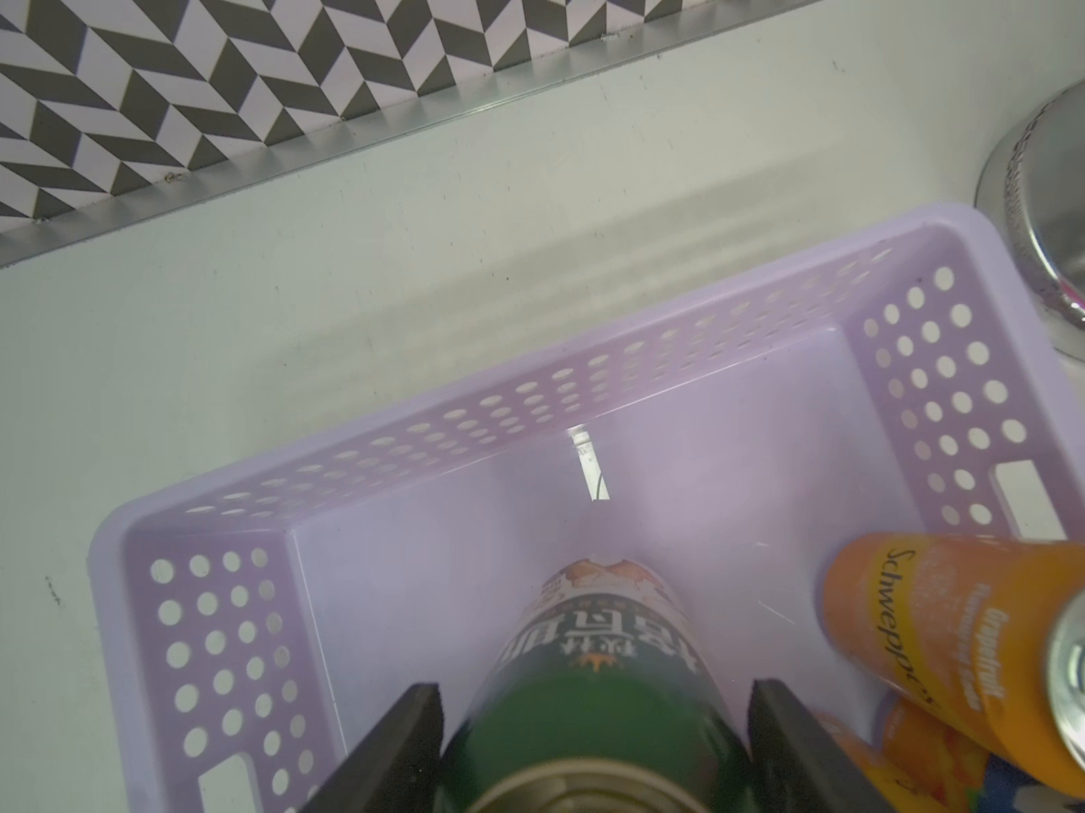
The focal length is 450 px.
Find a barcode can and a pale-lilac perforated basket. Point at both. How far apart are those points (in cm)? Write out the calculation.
Barcode can: pixel (596, 726), depth: about 7.1 cm
Pale-lilac perforated basket: pixel (813, 404), depth: about 23.6 cm
Offset in the image plane: about 13.4 cm
Depth offset = 23.6 - 7.1 = 16.5 cm
Distance = sqrt(offset in the image plane^2 + depth offset^2) = sqrt(13.4^2 + 16.5^2) = 21.3 cm
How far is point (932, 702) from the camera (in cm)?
15.9
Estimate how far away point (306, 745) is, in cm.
20.5
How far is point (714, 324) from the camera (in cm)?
18.3
